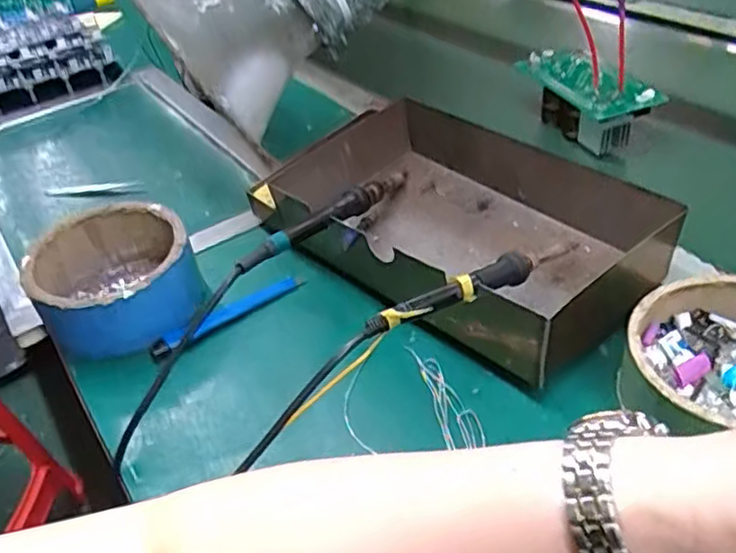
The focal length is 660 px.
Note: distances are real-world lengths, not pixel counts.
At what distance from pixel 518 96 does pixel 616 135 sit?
66.3cm

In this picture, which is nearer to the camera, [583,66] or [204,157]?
[583,66]

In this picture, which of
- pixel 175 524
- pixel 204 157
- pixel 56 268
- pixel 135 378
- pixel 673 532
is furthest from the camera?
pixel 204 157

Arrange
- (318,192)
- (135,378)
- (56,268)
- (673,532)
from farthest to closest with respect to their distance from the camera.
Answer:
(318,192) > (56,268) > (135,378) > (673,532)

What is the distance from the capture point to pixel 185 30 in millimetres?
703

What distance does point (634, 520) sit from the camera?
0.186 meters

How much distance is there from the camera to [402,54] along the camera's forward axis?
43.14 inches

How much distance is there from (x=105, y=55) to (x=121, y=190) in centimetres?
42.8

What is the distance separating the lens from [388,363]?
49.2 cm

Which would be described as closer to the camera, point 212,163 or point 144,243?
point 144,243

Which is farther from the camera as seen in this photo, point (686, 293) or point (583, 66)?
point (583, 66)

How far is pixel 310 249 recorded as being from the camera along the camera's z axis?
54.0cm

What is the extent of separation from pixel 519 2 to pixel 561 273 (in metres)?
1.065

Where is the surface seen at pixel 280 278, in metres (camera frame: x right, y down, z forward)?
(-0.071, 0.002, 0.539)

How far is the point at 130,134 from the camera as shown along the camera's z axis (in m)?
0.887

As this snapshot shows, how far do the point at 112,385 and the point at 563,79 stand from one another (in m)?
0.523

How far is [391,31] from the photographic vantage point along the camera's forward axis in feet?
3.410

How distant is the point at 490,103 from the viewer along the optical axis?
126.9 cm

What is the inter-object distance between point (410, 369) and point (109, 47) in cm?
81.2

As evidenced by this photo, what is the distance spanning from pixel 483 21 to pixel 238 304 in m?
1.094

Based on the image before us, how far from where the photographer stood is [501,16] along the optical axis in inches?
55.63

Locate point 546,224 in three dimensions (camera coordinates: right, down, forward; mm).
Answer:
(147, -43, 546)

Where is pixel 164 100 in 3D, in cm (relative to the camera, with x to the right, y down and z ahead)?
(-29.5, -25.4, 95.8)
